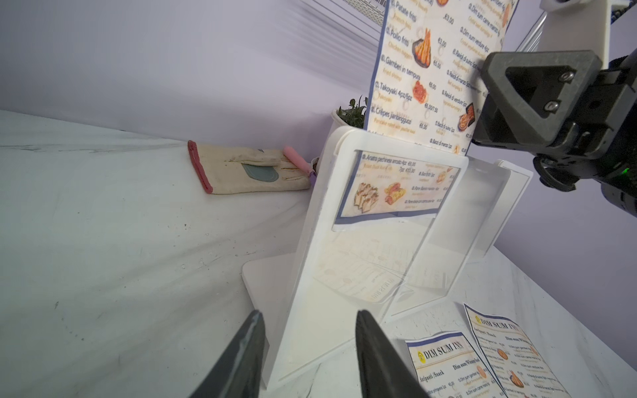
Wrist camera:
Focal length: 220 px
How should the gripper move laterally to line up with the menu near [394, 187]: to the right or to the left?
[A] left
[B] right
B
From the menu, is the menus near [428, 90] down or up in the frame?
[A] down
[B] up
B
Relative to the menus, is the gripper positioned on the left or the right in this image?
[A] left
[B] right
A
